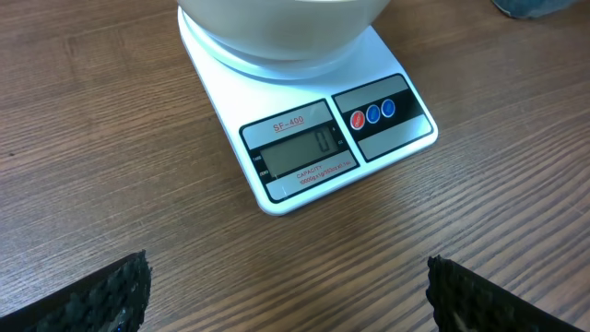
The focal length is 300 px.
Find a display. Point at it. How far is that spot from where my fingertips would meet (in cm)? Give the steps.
Where the fingertips would meet: at (292, 272), depth ~ 9.5 cm
Display: at (298, 151), depth ~ 20.1 cm
Forward = object depth - fingertip depth = 20.1 - 9.5 = 10.6 cm
Right of the fingertips ~ 0.3 cm
Down from the fingertips ~ -4.4 cm
Distance = sqrt(forward**2 + right**2 + down**2) = sqrt(10.6**2 + 0.3**2 + (-4.4)**2) = 11.5 cm
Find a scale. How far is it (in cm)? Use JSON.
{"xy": [324, 118], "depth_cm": 21.3}
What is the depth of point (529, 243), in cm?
23.0
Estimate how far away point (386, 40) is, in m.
0.287
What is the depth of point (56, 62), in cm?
21.8
